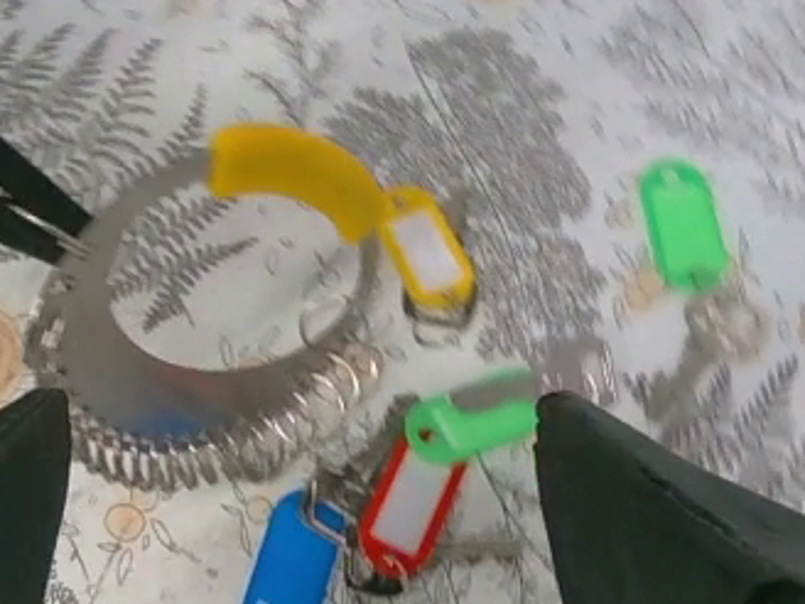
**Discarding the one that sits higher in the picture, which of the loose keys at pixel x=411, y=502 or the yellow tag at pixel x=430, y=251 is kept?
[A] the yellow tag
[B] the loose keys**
[B]

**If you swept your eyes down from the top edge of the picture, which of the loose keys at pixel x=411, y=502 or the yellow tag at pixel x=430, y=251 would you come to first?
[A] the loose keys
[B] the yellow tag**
[B]

